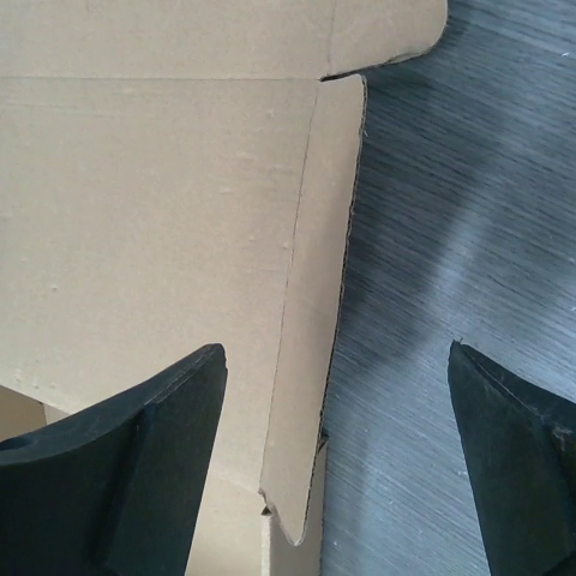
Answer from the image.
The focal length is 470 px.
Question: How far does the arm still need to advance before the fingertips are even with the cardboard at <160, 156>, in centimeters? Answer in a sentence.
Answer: Moving straight along its axis, the tool tip reaches the level of the cardboard at <160, 156> after 11.1 cm.

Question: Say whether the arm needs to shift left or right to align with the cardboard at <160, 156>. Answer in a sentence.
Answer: Relative to the gripper, the cardboard at <160, 156> is on the left.

